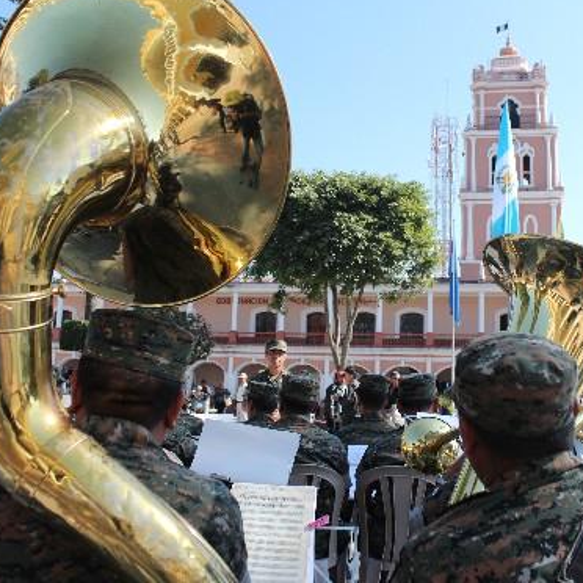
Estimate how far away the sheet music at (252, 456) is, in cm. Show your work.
Edge pixels: (196, 443), (294, 462)
Actual span: about 31.4 cm
Span in the image = sqrt((294 - 196)^2 + (462 - 443)^2) = 100 px
Focal length: about 780 px
Depth = focal length * actual span / span in the image = 780 * 31.4 / 100 = 244.9 cm
